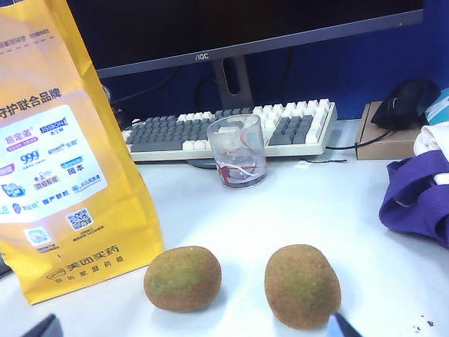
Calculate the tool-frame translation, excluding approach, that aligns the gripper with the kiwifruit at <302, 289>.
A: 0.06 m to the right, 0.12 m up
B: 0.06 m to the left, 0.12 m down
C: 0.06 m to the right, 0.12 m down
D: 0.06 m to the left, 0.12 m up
C: 0.06 m to the right, 0.12 m down
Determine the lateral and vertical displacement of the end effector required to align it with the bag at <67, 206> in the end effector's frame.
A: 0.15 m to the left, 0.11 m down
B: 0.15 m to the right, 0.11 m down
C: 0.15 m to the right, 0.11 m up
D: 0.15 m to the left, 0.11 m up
A: 0.15 m to the left, 0.11 m down
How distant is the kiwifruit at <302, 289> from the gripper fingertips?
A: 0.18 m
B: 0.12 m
A: 0.18 m
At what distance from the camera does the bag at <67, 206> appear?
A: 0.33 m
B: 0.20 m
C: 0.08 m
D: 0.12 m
A: 0.33 m
